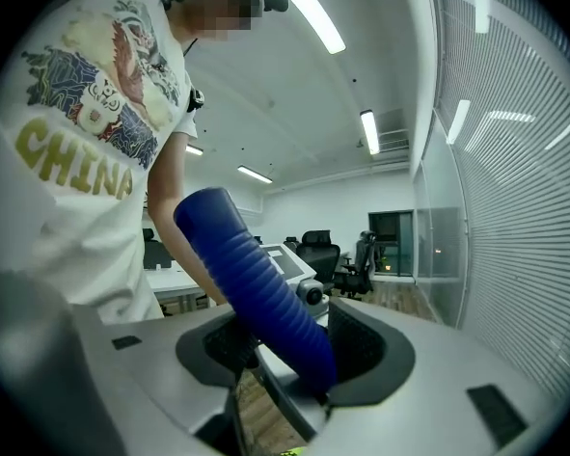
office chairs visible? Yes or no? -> yes
